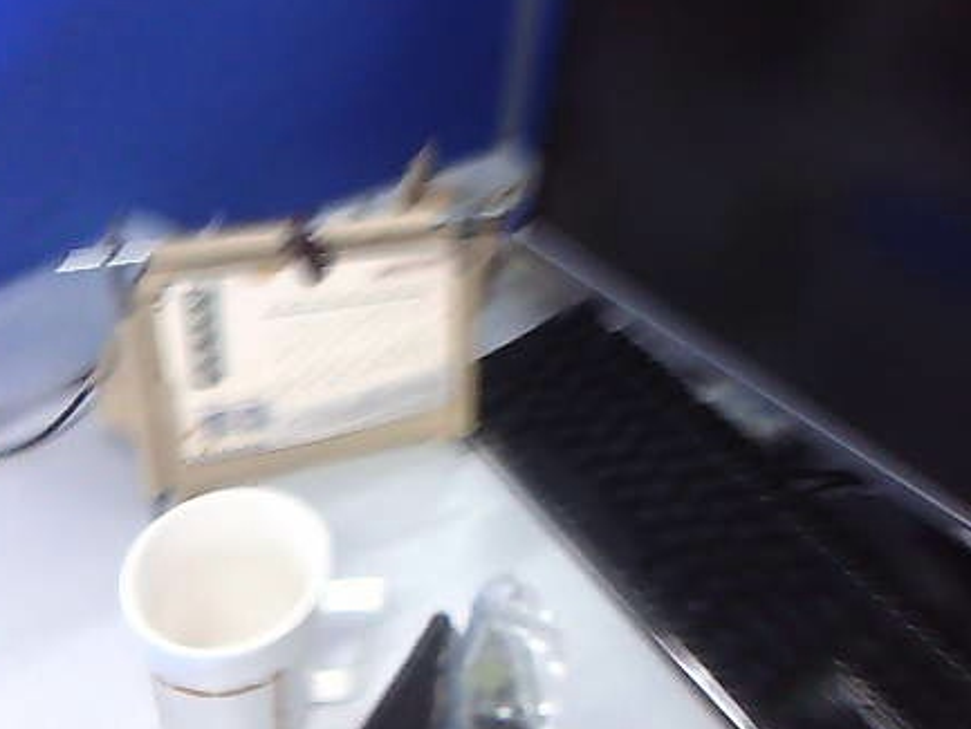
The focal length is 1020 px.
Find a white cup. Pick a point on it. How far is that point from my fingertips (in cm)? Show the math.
Where the fingertips would meet: pixel (462, 627), depth ≈ 9.6 cm
White cup: pixel (232, 611), depth ≈ 47.4 cm
Forward = object depth - fingertip depth = 47.4 - 9.6 = 37.8 cm
Right of the fingertips ≈ -14.2 cm
Down from the fingertips ≈ 13.9 cm
Total distance = √(forward² + right² + down²) = √(37.8² + (-14.2)² + 13.9²) = 42.7 cm
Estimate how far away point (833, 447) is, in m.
0.53
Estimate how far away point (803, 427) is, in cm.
54.0
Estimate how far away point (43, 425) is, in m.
0.64
